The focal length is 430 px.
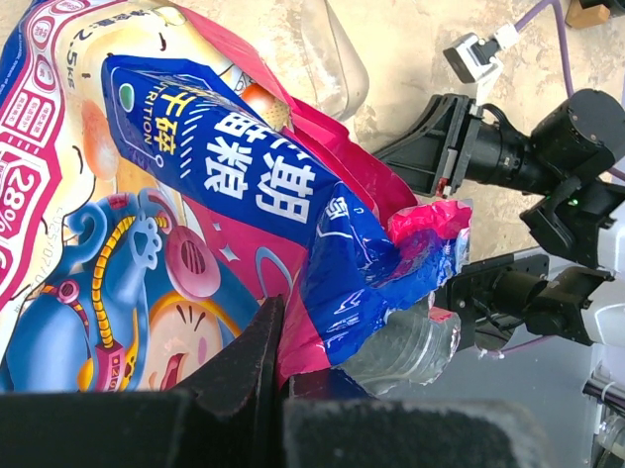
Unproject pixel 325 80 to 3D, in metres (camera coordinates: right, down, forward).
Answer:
(0.013, -0.158, 0.439)

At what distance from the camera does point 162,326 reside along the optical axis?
0.199 metres

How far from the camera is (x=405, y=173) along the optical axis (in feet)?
1.396

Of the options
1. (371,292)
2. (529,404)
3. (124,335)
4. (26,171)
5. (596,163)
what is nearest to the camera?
(371,292)

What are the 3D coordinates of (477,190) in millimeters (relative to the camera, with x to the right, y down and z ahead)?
(220, -58, 569)

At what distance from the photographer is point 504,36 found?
1.276ft

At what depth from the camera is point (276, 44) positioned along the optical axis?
409 millimetres

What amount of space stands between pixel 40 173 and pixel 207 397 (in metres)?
0.219

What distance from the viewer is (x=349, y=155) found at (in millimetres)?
167

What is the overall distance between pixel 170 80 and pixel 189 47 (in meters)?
0.035

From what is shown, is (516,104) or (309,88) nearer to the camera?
(309,88)

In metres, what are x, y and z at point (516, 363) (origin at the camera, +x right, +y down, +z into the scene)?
(0.324, 0.206, 0.675)

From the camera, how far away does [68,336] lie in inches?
8.05

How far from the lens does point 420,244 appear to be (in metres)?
0.121

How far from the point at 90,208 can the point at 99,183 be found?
0.046 ft

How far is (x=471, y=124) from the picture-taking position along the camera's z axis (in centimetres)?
39.9

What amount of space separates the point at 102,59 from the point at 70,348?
0.137 meters

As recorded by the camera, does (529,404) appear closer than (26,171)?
No

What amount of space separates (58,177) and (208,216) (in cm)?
13.2

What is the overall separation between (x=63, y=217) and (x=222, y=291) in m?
0.113

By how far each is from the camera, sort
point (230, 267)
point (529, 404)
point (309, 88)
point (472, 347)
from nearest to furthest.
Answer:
point (230, 267), point (309, 88), point (472, 347), point (529, 404)

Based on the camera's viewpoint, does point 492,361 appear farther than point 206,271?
Yes

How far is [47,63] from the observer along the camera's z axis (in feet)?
0.763
